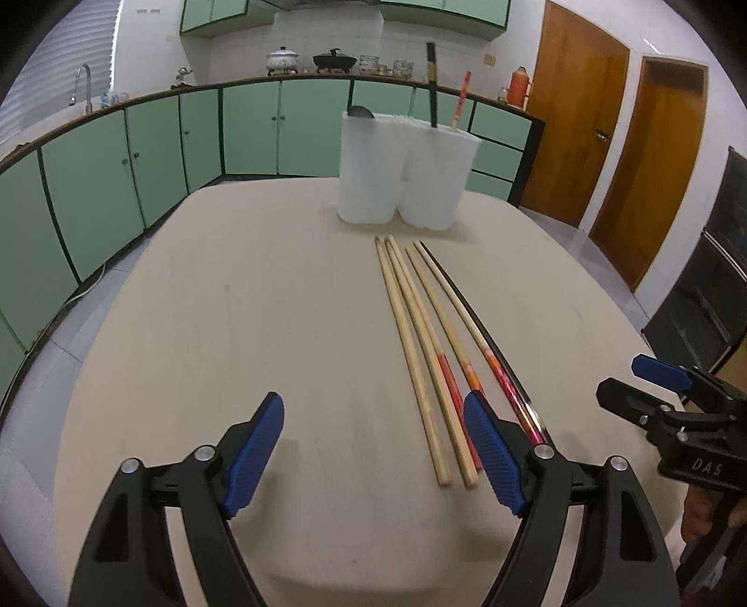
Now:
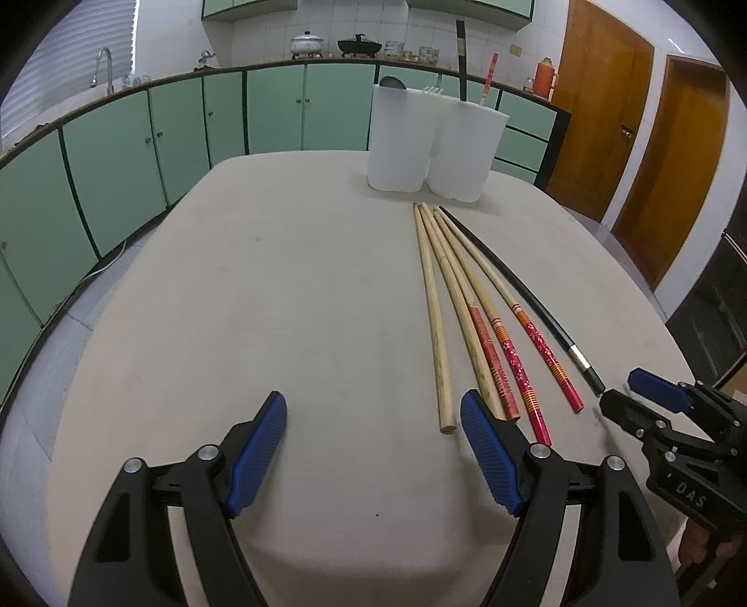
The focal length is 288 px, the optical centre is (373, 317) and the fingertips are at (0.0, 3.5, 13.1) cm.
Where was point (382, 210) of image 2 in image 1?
[351, 246]
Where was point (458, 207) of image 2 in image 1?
[430, 237]
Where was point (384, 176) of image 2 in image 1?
[354, 209]
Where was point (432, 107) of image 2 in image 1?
[401, 136]
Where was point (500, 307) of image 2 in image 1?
[471, 350]
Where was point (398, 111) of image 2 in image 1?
[367, 141]
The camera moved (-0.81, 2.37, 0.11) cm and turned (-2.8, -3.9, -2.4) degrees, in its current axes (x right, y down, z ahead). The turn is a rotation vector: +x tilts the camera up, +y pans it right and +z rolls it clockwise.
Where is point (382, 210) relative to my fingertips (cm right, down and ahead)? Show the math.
Match in image 1: (351, 246)
Lens distortion: too large to triangulate
Depth by eye ~ 26.9 cm
Right of the camera ~ 0.9 cm
Down from the camera ~ -10.5 cm
From the fingertips = (right, down, depth) - fingertips = (0.9, -10.5, 26.9) - (0.0, 3.5, 13.1) = (0.9, -14.0, 13.8) cm
Would closing now pinch that exact spot? no
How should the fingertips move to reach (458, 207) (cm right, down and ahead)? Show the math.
Match in image 1: (430, 237)
Lens distortion: too large to triangulate
Depth by eye ~ 29.9 cm
Right of the camera ~ 9.7 cm
Down from the camera ~ -12.5 cm
From the fingertips = (right, down, depth) - fingertips = (9.7, -12.5, 29.9) - (0.0, 3.5, 13.1) = (9.7, -16.0, 16.8) cm
Would closing now pinch that exact spot? no
